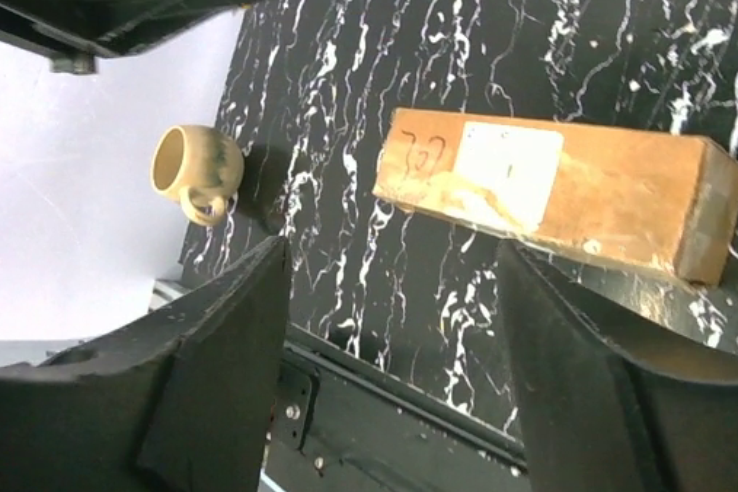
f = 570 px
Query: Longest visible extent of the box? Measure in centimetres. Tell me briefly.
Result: Looks like 23.9 centimeters.
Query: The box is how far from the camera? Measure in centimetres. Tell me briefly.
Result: The camera is 31.7 centimeters from the box.
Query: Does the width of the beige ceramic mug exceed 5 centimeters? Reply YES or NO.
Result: YES
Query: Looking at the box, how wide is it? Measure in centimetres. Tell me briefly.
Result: Somewhere near 7.4 centimeters.
